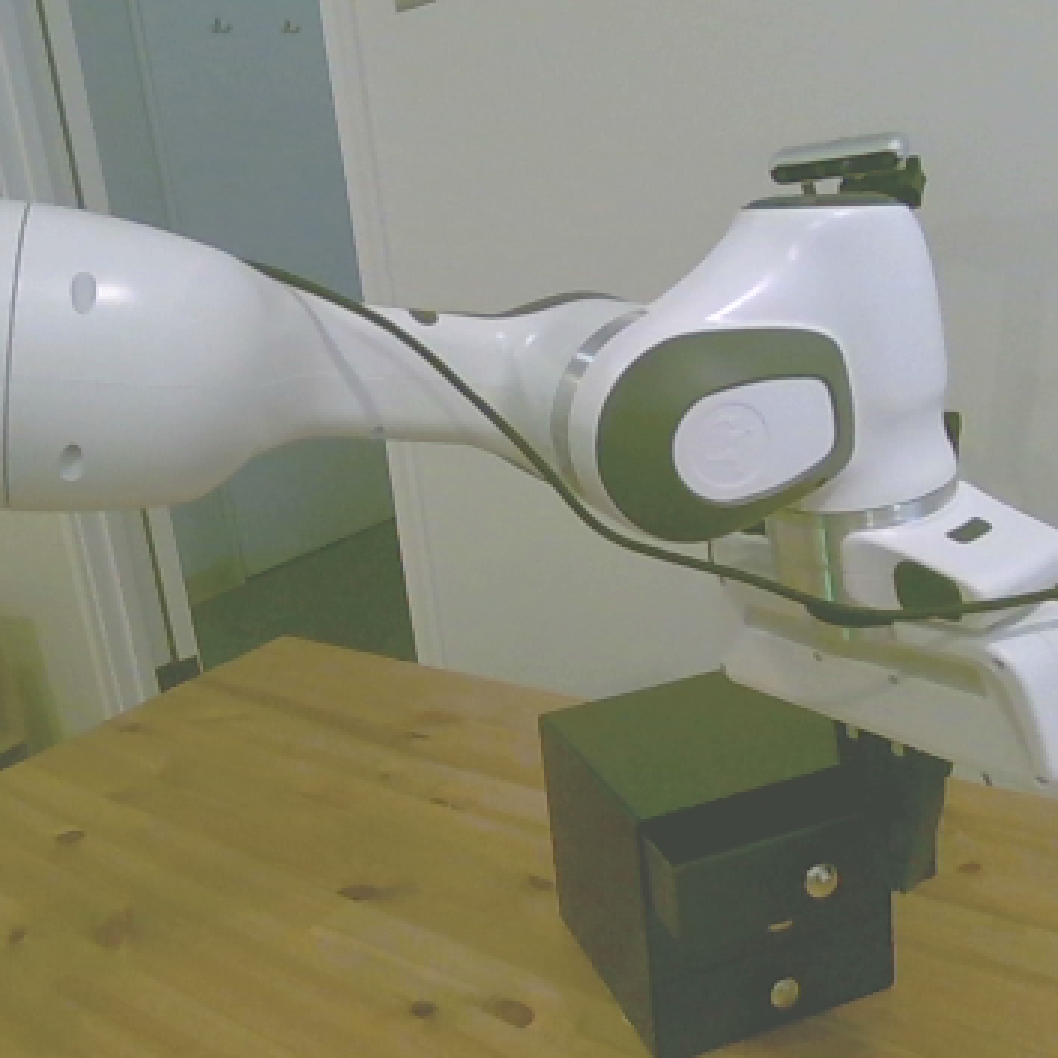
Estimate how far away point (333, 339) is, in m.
0.511
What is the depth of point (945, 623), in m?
0.492
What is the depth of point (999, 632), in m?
0.475
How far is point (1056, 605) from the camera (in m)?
0.489
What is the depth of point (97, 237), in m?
0.388
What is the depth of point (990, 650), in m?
0.478
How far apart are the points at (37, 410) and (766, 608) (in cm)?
37.7
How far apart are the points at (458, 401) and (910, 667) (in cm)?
23.7
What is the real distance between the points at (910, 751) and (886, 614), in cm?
7.7
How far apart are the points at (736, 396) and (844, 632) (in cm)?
16.8
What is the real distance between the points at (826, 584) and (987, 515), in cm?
7.3
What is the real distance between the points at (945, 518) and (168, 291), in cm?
33.4
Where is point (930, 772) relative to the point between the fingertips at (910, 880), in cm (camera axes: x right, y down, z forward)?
-0.4, -6.3, -3.7
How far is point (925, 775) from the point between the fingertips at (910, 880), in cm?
7.4
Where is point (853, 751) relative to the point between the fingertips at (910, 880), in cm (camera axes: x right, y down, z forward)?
-3.3, -6.9, -1.4
